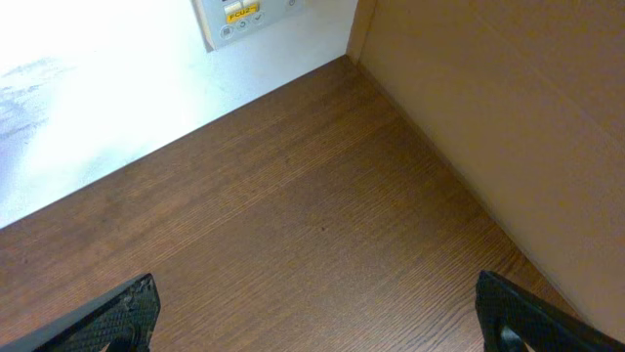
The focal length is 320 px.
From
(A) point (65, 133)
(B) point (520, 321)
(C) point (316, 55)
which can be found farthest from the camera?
(C) point (316, 55)

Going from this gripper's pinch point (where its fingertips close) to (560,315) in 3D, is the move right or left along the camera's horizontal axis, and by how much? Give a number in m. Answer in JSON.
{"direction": "right", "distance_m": 0.053}

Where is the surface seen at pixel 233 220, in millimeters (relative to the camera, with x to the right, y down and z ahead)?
(-101, 61, 421)

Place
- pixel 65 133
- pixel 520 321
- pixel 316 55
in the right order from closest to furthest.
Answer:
pixel 520 321, pixel 65 133, pixel 316 55

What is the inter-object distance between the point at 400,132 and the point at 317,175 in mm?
152

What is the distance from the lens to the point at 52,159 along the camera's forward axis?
0.358 metres

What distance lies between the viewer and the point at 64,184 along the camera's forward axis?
0.400 m

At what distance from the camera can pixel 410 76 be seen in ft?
1.547

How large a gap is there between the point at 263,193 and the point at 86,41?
25.4 cm

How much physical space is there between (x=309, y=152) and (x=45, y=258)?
362mm

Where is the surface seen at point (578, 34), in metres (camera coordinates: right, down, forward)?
(0.241, -0.125, 0.281)

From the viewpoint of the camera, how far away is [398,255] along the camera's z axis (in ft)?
1.372

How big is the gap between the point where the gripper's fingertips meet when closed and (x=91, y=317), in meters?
0.054

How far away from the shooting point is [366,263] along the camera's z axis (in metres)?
0.411

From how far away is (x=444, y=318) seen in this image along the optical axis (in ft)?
1.285

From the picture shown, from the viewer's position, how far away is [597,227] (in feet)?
1.141

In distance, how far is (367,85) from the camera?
1.727 ft

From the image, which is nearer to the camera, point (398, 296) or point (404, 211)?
point (398, 296)

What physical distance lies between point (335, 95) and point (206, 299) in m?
0.351

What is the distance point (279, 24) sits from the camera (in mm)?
401

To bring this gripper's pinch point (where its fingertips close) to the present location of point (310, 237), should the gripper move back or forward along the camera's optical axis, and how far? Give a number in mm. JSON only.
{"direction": "forward", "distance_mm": 325}

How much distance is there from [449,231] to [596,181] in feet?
0.551

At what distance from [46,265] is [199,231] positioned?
0.185 meters

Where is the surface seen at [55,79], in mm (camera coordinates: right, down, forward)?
(-235, -88, 290)

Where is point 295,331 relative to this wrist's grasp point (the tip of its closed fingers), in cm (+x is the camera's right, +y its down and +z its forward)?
(-1.7, 15.1, 27.9)

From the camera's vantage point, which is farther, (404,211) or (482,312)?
(404,211)
